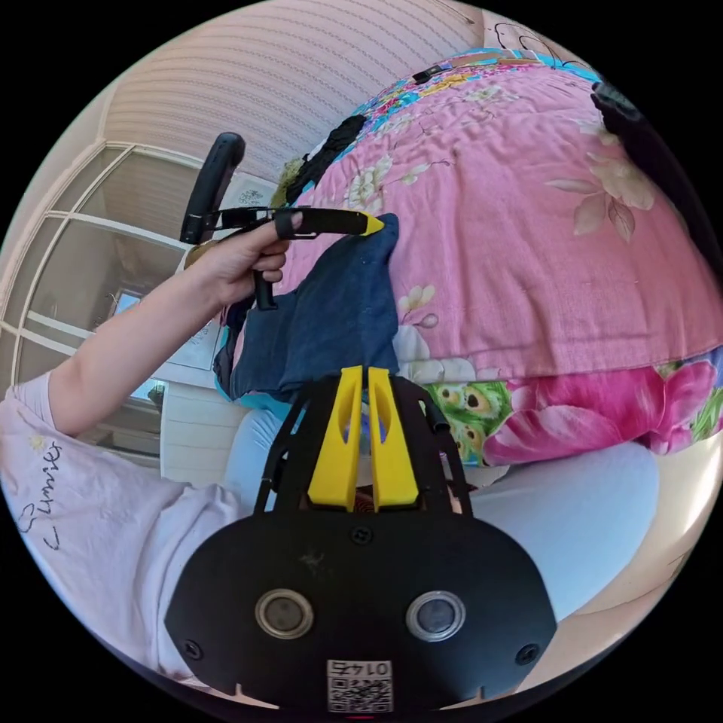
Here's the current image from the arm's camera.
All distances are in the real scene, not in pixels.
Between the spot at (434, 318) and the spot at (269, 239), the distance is nineteen centimetres.
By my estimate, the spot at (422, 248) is twenty-three centimetres from the camera.
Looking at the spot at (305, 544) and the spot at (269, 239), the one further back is the spot at (269, 239).
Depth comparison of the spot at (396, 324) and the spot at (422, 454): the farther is the spot at (396, 324).
